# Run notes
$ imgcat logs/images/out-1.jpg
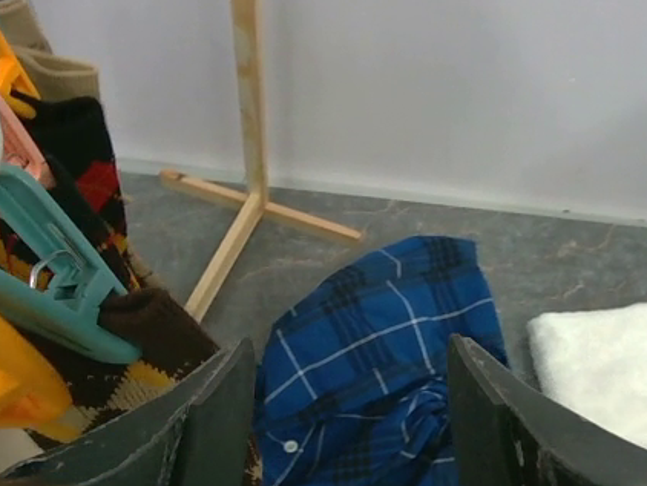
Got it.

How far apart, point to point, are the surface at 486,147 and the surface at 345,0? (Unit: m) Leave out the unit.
0.258
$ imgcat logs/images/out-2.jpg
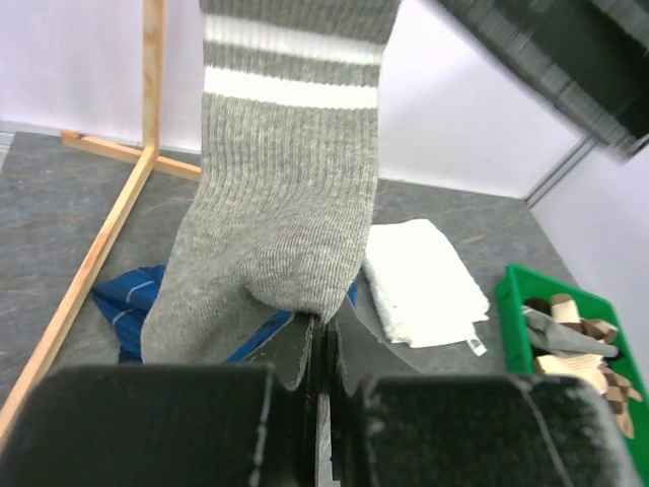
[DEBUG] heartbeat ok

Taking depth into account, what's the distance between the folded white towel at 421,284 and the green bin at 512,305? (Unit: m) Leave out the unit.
0.179
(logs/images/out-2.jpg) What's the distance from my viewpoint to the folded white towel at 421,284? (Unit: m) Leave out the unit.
0.669
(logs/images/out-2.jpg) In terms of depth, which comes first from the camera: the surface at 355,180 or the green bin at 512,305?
surface at 355,180
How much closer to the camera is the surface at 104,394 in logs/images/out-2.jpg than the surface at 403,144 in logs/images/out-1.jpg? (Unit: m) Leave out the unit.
0.734
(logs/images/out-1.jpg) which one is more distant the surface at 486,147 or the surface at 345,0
surface at 486,147
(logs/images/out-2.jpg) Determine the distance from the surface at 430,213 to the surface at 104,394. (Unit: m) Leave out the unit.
0.874
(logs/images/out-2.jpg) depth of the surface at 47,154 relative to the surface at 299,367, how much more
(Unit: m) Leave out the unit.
0.543
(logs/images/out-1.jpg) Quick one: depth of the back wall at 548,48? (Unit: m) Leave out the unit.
0.641
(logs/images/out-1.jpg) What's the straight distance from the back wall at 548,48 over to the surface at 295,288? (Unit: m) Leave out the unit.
0.388
